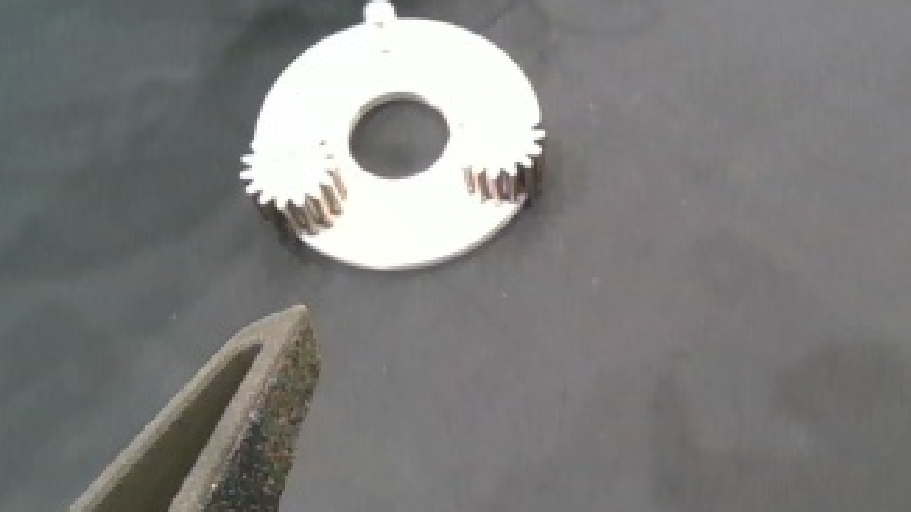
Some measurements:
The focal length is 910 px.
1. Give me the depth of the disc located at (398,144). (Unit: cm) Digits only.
44.6
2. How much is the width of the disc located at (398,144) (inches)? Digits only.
5.4
